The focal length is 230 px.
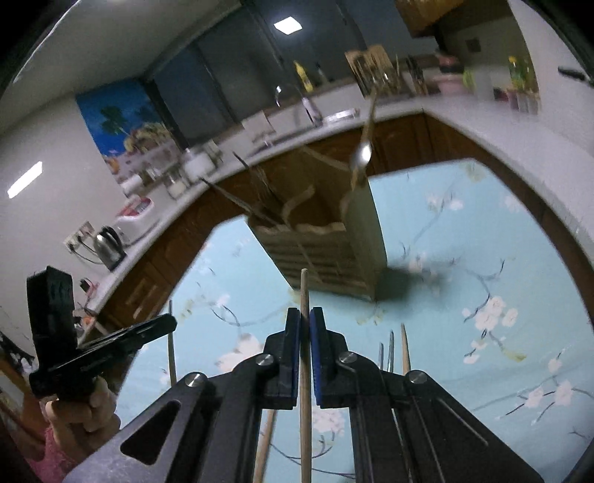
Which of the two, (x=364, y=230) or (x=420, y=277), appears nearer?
(x=364, y=230)

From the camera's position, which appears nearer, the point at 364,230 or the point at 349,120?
the point at 364,230

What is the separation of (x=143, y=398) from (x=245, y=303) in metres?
0.287

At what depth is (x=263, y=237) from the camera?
0.970 ft

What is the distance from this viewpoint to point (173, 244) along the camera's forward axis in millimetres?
1166

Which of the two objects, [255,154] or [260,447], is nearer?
[260,447]

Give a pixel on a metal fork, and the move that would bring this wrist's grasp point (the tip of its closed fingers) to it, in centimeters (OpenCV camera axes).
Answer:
(391, 353), offset (9.3, 6.7, 8.4)

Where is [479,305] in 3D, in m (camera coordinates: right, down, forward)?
(0.199, 0.056, 0.195)

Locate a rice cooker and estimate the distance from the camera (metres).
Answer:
[137, 219], 1.044 metres

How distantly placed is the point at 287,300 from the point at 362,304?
0.386 feet

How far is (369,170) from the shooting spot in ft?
3.832

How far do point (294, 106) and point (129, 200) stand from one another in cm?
145.9

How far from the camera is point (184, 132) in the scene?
76.16 inches

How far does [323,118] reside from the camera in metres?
1.461

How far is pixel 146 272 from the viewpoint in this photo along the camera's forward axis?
0.981 m

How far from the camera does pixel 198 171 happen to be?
1678mm

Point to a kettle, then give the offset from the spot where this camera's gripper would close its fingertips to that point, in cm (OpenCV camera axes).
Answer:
[108,243], offset (-105.2, -9.8, 78.1)

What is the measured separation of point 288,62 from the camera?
134.6cm

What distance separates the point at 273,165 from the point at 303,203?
3.733 feet

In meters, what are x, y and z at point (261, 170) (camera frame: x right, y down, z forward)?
(-0.245, -0.516, 1.315)
